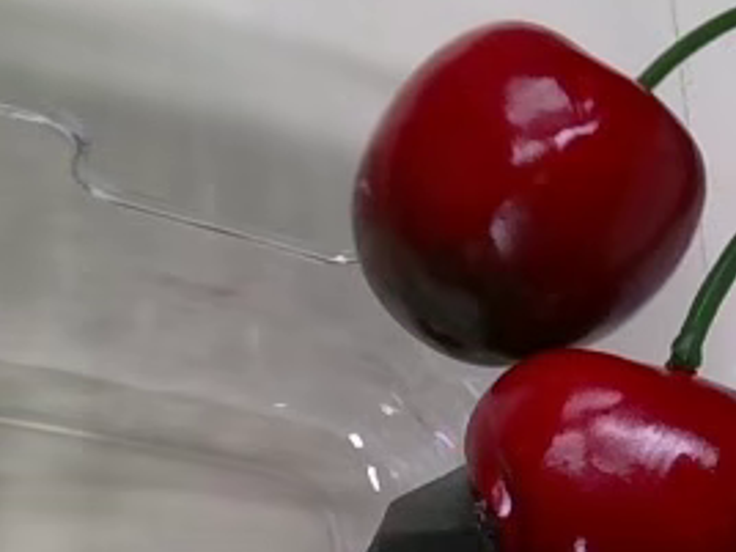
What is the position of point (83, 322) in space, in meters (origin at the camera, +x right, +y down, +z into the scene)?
(-0.057, 0.010, 0.233)

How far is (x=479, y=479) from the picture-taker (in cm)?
8.5

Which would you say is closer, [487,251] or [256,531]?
[487,251]

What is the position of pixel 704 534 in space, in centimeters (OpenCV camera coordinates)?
(2.5, 1.9, 7.7)

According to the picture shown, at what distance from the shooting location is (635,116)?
0.094m

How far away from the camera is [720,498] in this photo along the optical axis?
78mm

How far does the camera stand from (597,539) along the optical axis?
77 mm

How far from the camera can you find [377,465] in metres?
0.250

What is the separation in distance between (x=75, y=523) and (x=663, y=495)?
164mm

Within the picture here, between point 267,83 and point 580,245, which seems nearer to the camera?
point 580,245

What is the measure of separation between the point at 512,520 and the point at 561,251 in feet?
0.082

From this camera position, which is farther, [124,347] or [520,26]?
[124,347]

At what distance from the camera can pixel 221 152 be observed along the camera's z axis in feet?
0.865

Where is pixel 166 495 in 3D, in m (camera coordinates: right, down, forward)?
(-0.041, 0.046, 0.228)

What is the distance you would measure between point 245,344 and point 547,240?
161 millimetres

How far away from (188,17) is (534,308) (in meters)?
0.197

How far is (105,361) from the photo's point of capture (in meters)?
0.232

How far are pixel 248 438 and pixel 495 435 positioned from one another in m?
0.161

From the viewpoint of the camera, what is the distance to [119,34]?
0.263m

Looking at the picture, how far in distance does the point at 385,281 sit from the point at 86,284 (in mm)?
144

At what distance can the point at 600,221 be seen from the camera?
93mm
